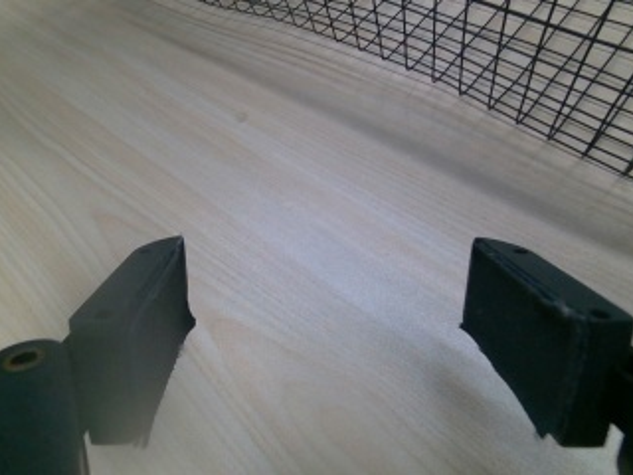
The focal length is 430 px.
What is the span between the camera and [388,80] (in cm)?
19.6

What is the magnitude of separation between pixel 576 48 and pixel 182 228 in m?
0.180

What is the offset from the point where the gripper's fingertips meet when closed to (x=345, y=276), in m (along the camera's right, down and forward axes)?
(0.009, 0.008, 0.045)

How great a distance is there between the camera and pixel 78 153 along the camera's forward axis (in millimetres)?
218

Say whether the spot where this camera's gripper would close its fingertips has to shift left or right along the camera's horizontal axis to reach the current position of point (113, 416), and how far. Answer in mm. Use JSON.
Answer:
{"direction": "left", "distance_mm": 34}

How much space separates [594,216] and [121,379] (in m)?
0.153

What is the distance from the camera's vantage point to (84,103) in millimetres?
236

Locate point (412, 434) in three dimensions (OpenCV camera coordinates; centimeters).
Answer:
(2.9, 5.9, 13.1)

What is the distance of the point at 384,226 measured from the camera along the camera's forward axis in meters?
0.164

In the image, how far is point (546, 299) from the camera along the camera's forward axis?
0.073 meters

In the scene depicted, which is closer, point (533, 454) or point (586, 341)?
point (586, 341)

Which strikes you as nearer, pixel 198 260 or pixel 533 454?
pixel 533 454

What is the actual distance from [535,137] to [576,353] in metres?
0.122

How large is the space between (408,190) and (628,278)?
0.075 m

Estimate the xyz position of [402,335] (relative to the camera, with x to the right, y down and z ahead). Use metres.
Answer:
(0.028, 0.032, 0.144)

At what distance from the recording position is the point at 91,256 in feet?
0.606

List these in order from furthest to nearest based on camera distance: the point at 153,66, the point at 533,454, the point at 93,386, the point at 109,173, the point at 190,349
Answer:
the point at 153,66 > the point at 109,173 > the point at 190,349 > the point at 533,454 > the point at 93,386

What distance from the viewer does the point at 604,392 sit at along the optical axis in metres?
0.071

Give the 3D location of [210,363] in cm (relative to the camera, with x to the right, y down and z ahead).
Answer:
(-3.8, 4.5, 15.3)

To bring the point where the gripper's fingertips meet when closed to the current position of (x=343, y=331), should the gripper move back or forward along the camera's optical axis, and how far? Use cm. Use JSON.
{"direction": "forward", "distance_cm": 3.6}

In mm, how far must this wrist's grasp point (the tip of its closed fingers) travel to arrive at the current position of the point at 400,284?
50

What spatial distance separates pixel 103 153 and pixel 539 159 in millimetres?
198

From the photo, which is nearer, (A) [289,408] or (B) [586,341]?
(B) [586,341]

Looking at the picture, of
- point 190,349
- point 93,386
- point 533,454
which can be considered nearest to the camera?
point 93,386

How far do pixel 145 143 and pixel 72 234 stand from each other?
5.7 centimetres

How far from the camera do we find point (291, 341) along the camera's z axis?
0.151m

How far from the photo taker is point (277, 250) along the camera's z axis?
0.168 meters
